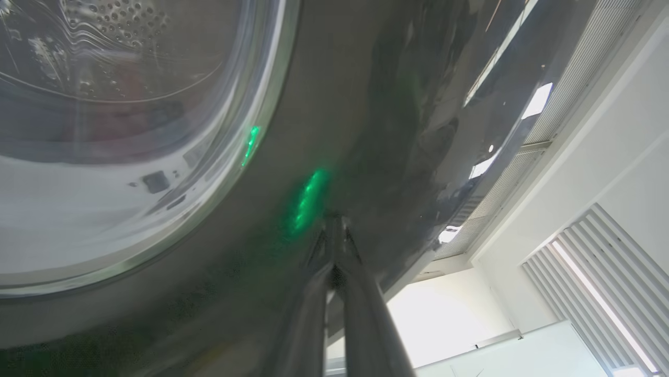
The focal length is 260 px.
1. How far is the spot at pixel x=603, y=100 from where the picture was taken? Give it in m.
Approximately 1.31m.
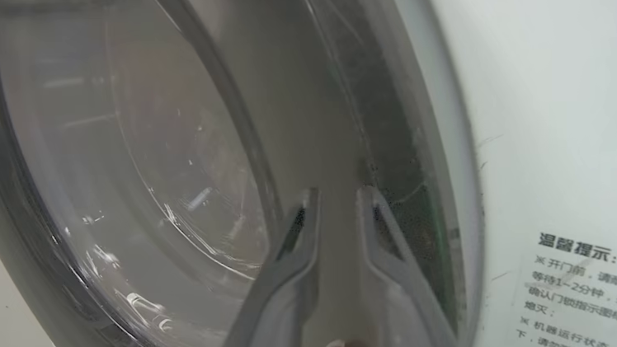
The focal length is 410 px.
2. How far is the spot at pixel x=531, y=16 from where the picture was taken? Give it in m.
Approximately 0.09m.
